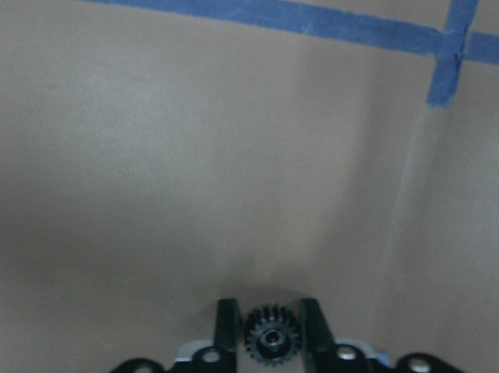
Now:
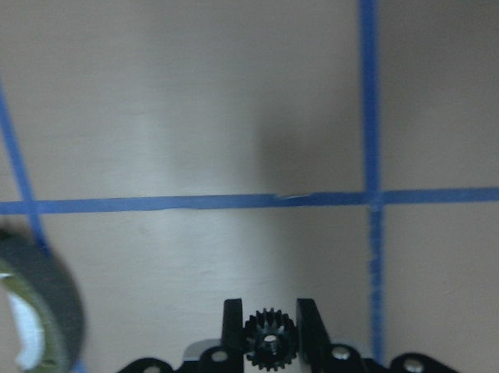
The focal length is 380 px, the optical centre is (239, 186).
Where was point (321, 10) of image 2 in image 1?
out of view
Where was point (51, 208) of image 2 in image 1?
out of view
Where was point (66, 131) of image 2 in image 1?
out of view
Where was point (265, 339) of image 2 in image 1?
moved
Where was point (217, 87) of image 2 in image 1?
out of view
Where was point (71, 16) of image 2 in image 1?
out of view
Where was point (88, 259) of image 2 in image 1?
out of view
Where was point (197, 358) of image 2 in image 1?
on the gripper
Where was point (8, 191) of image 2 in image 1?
out of view
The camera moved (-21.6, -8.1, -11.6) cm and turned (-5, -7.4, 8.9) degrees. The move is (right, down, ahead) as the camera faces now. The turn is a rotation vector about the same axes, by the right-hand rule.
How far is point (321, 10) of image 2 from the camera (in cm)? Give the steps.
Same point in image 1: out of view, so can't triangulate
Depth ≈ 22.0 cm
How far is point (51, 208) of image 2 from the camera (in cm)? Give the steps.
Same point in image 1: out of view, so can't triangulate
Depth ≈ 26.9 cm
